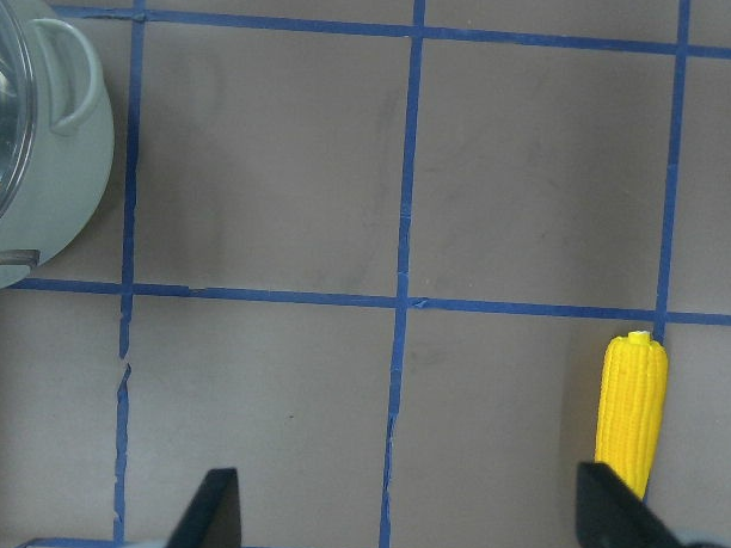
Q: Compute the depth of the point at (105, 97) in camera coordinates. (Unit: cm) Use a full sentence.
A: From where the picture was taken, the point at (105, 97) is about 44.4 centimetres away.
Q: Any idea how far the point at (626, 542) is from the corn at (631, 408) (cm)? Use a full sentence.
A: The actual distance between the point at (626, 542) and the corn at (631, 408) is close to 39.2 centimetres.
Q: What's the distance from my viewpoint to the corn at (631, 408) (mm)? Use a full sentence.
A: In camera coordinates, the corn at (631, 408) has a depth of 467 millimetres.
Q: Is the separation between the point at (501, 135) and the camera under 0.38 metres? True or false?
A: False
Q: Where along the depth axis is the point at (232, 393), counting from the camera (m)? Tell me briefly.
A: The point at (232, 393) is at a depth of 0.501 metres.
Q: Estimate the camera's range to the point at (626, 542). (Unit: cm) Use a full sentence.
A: The camera is separated from the point at (626, 542) by 11.8 centimetres.
